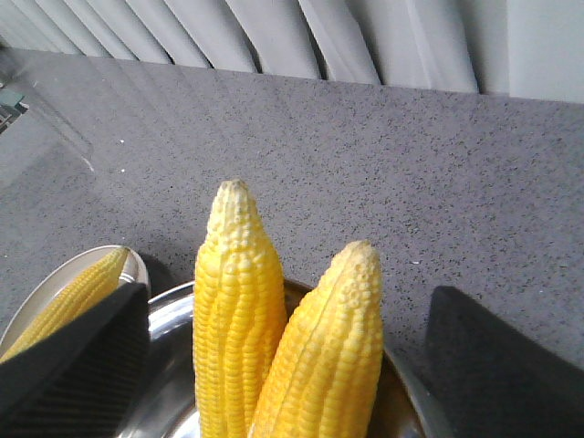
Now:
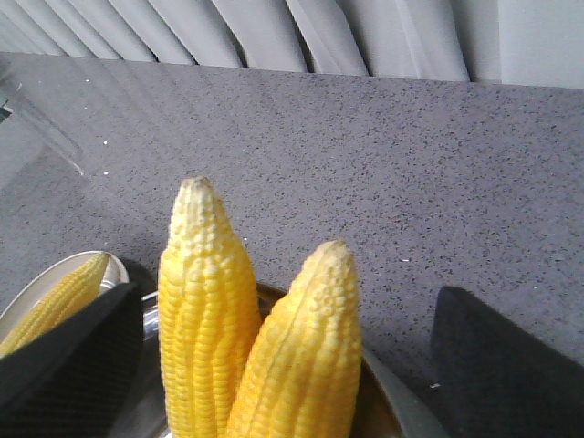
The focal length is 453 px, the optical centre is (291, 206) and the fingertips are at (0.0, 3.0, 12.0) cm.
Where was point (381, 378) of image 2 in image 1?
[400, 367]
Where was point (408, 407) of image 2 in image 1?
[422, 397]
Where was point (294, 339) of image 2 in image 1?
[323, 328]
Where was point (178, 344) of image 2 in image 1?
[212, 331]
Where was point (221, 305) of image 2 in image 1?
[253, 296]
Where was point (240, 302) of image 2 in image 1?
[270, 294]
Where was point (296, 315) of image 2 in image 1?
[325, 306]
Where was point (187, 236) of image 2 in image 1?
[224, 233]
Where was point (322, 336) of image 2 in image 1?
[349, 326]
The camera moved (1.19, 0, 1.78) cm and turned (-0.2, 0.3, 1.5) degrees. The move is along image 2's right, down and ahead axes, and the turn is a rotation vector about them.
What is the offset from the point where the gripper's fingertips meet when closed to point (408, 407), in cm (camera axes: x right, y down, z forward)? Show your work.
Match in image 1: (422, 397)
Lens distortion: small
With the camera's turn undone = (422, 397) rotated by (0.2, -0.3, -1.5) degrees = (424, 391)
Shift in x = 424 - 408 = 16 px
Pixels from centre = 424 - 291 = 133 px
Depth = (focal length * move right - pixels from centre * move ahead) / shift = (453 * 1.19 - 133 * 1.78) / 16 = (539.07 - 236.74) / 16 = 302.33 / 16 = 18.9 cm
Right of the camera = (x - centre x) * depth / focal length = (408 - 291) * 18.9 / 453 = 4.9 cm
Down from the camera = (y - centre y) * depth / focal length = (407 - 206) * 18.9 / 453 = 8.4 cm
Offset = (right, down, depth) - fingertips = (4.9, 8.4, 18.9) - (0.0, 3.0, 12.0) = (4.9, 5.4, 6.9) cm
Would the fingertips close on that exact spot? no
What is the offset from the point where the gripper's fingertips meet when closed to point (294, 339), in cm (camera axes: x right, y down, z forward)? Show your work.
Match in image 1: (323, 328)
Lens distortion: small
With the camera's turn undone = (323, 328) rotated by (0.2, -0.3, -1.5) degrees = (324, 325)
Shift in x = 324 - 294 = 30 px
Pixels from centre = 324 - 291 = 33 px
Depth = (focal length * move right - pixels from centre * move ahead) / shift = (453 * 1.19 - 33 * 1.78) / 30 = (539.07 - 58.74) / 30 = 480.33 / 30 = 16.0 cm
Right of the camera = (x - centre x) * depth / focal length = (294 - 291) * 16.0 / 453 = 0.1 cm
Down from the camera = (y - centre y) * depth / focal length = (339 - 206) * 16.0 / 453 = 4.7 cm
Offset = (right, down, depth) - fingertips = (0.1, 4.7, 16.0) - (0.0, 3.0, 12.0) = (0.1, 1.7, 4.0) cm
Would the fingertips close on that exact spot? no
